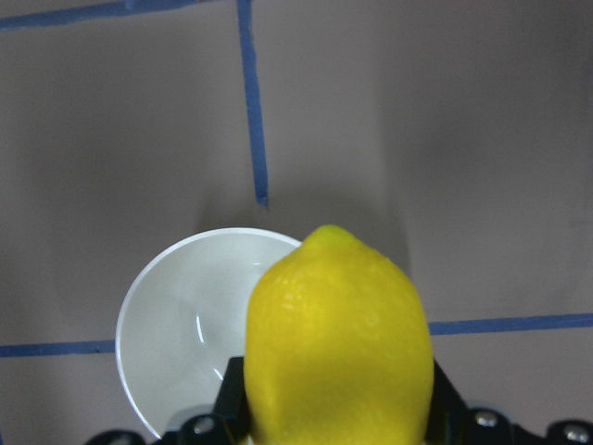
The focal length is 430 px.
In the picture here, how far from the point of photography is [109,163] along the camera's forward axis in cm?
30.8

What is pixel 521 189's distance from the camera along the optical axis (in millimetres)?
287

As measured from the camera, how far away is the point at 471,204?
0.292 meters

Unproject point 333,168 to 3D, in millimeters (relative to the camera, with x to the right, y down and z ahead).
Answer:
(24, -37, 295)

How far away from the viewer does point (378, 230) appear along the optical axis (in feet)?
0.982

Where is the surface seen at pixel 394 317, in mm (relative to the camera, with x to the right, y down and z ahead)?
(28, 28, 125)

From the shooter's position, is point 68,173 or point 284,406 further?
point 68,173

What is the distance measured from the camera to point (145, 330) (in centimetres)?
26.9

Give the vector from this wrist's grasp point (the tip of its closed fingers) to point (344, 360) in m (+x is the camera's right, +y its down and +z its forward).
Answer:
(0.001, -0.019, -0.040)

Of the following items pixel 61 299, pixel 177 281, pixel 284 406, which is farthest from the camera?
pixel 61 299

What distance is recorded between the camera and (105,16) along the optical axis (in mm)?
292

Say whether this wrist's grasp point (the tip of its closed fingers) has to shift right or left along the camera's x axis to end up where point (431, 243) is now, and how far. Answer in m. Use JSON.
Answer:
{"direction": "right", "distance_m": 0.080}

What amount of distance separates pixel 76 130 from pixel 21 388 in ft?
0.698

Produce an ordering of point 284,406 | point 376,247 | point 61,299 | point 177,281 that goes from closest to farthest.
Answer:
point 284,406, point 177,281, point 376,247, point 61,299

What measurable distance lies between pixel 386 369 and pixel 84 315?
28.2 cm

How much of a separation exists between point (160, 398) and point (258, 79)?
0.217 meters

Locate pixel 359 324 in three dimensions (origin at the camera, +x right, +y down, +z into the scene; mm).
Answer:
(17, 29, 121)

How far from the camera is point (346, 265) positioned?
0.129 metres

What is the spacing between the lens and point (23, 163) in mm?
313

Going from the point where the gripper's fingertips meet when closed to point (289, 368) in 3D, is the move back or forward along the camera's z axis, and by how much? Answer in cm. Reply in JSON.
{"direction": "back", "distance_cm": 3.9}

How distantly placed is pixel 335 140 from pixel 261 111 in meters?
0.054

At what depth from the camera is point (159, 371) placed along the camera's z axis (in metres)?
0.280

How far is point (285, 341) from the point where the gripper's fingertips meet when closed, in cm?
4.7

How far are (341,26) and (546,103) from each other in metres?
0.141

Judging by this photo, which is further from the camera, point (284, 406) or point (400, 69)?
point (400, 69)

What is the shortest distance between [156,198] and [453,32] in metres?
0.229

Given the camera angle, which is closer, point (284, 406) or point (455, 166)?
point (284, 406)
